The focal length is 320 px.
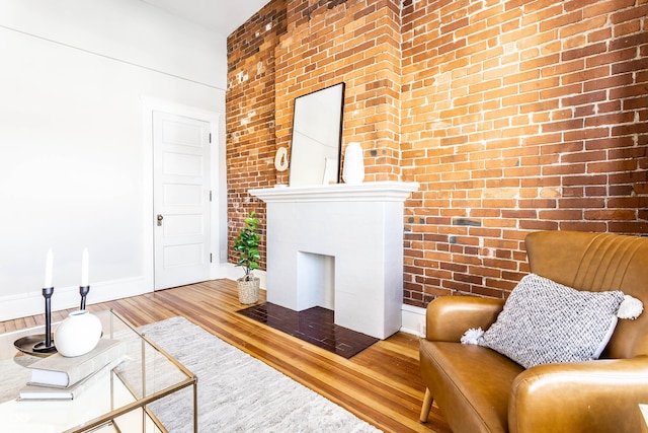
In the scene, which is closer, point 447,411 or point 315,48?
point 447,411

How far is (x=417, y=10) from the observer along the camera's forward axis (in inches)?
101

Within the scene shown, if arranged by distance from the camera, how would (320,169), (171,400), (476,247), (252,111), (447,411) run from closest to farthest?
(447,411)
(171,400)
(476,247)
(320,169)
(252,111)

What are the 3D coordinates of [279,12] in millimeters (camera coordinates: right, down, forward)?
(-518, -2395, 3744)

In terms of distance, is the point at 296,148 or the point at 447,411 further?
the point at 296,148

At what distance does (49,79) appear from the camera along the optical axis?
3174 millimetres

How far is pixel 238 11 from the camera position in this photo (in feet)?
13.1

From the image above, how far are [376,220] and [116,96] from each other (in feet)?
10.7

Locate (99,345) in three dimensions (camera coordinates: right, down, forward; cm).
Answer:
(-98, 56, 140)

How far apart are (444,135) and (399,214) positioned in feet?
2.31

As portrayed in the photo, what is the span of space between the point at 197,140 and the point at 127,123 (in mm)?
849

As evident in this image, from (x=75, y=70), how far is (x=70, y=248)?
1.86 meters

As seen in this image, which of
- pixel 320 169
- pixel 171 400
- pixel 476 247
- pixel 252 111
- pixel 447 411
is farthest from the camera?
pixel 252 111

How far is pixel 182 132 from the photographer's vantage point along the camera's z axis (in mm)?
4145

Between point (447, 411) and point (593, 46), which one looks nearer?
point (447, 411)

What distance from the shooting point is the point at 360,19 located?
269cm

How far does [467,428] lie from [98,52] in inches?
178

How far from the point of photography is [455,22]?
2.36 metres

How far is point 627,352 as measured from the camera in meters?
1.09

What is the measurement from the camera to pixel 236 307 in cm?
327

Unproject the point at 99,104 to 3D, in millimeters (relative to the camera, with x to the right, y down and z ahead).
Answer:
(-2451, -1217, 3477)

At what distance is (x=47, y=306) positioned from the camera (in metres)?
1.38

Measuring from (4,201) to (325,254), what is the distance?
302 cm
